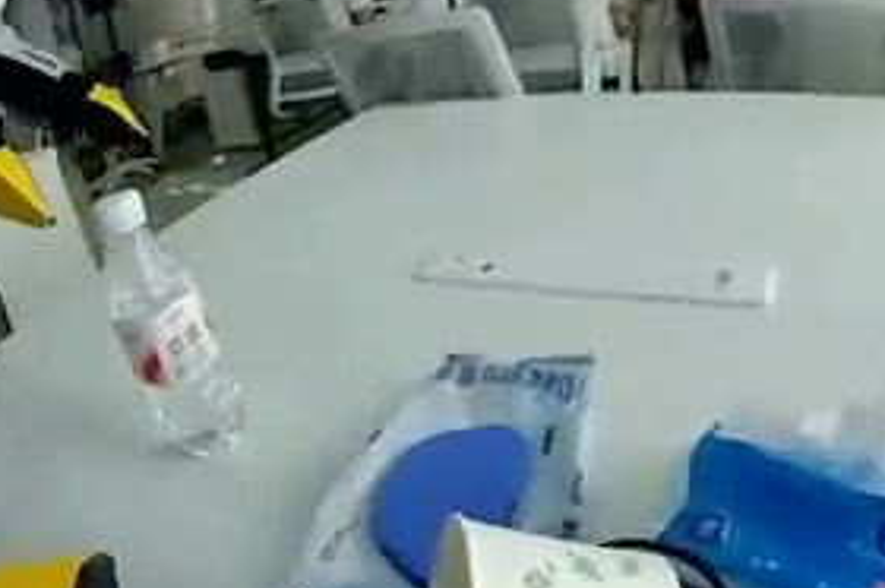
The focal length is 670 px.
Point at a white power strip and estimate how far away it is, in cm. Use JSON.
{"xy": [741, 286], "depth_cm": 52.9}
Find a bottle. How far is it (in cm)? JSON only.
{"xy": [159, 314], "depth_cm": 37.3}
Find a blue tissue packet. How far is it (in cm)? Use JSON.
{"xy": [804, 523], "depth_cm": 26.3}
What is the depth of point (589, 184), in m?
0.772
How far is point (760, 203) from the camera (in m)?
0.659
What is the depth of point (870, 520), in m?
0.247
